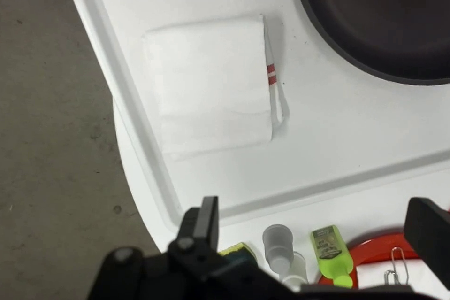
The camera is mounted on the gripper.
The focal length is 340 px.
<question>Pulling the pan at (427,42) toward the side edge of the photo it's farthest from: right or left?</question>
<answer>Left.</answer>
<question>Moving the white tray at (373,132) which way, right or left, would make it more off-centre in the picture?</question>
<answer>Right.</answer>
